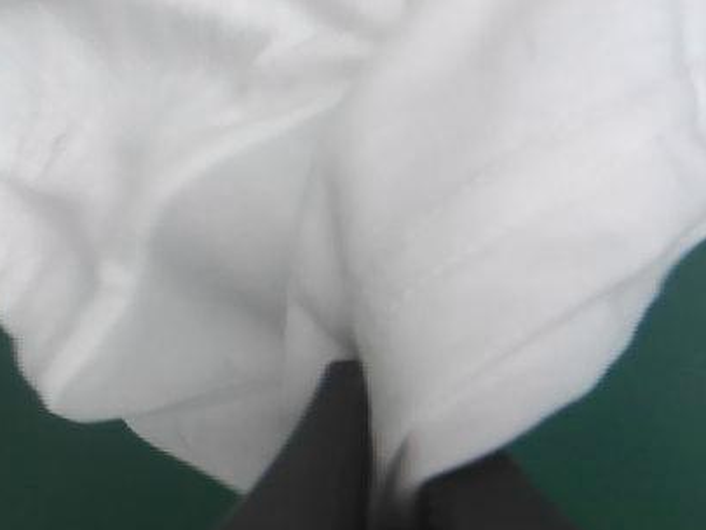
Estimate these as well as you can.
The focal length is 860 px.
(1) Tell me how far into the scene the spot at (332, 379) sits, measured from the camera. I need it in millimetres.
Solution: Somewhere near 112 mm.
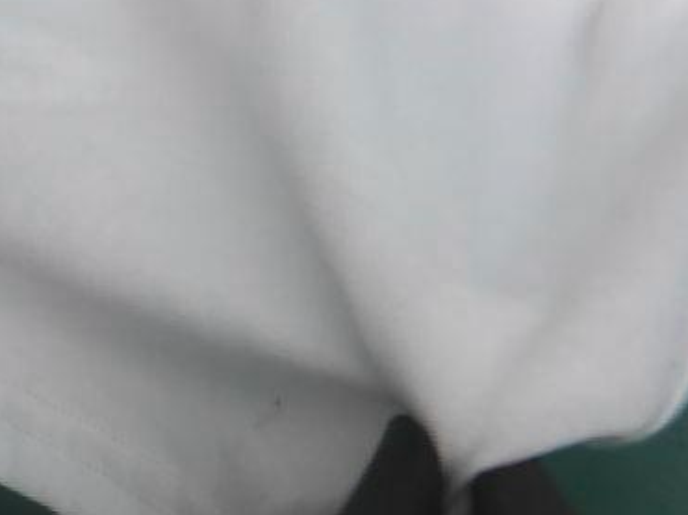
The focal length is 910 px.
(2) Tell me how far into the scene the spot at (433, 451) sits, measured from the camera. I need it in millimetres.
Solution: Somewhere near 108 mm.
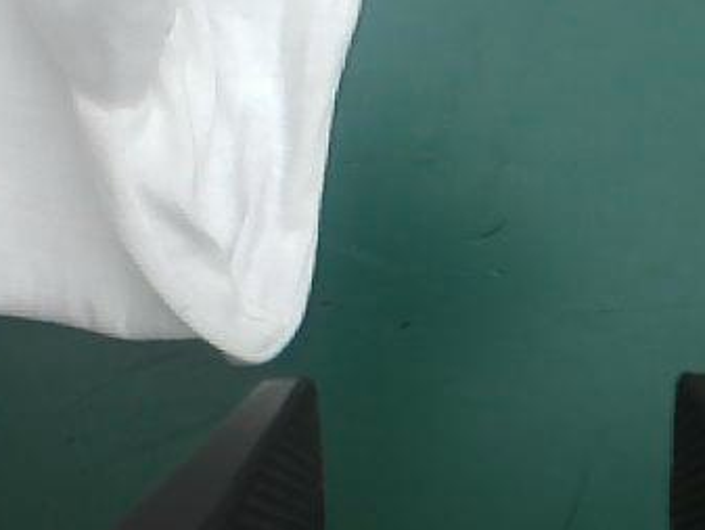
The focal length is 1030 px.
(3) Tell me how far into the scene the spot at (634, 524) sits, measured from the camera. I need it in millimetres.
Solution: Somewhere near 258 mm.
